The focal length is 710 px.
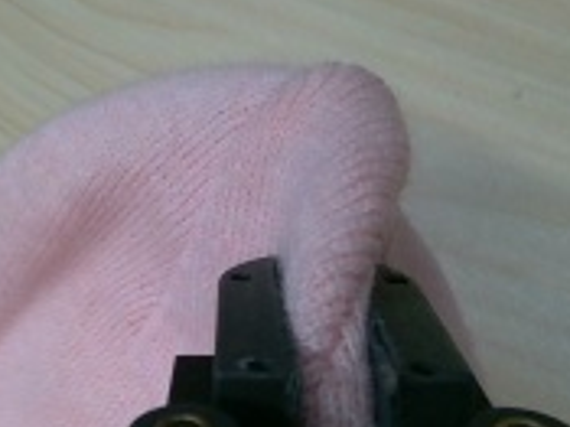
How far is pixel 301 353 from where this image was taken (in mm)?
84

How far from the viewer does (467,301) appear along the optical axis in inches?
6.13

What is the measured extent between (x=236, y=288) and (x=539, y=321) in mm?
82

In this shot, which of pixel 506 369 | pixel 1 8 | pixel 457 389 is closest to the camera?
pixel 457 389

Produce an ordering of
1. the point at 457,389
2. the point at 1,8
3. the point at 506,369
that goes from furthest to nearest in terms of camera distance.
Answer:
the point at 1,8, the point at 506,369, the point at 457,389

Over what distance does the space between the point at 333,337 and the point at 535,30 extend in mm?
127

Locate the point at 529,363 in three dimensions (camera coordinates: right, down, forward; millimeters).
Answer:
(50, 31, 146)

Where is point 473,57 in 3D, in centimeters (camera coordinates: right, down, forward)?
(4.7, -3.9, 18.4)

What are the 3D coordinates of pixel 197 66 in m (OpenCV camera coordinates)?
(-0.027, -0.044, 0.214)

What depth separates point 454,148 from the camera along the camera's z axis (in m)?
0.17

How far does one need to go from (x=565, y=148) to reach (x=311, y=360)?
10.6 cm

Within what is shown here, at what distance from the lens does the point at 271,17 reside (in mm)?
213

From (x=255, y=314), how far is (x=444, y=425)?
0.03m

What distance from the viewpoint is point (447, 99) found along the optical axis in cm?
18.0

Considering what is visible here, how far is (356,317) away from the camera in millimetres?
88

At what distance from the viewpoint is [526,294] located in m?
0.15

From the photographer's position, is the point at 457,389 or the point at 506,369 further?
the point at 506,369

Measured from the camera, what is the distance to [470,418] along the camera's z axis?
0.07m

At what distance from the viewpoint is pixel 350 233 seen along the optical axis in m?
0.09

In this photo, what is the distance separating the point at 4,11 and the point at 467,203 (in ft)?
0.61

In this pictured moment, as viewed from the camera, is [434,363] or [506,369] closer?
[434,363]

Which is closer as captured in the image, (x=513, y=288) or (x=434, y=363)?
(x=434, y=363)
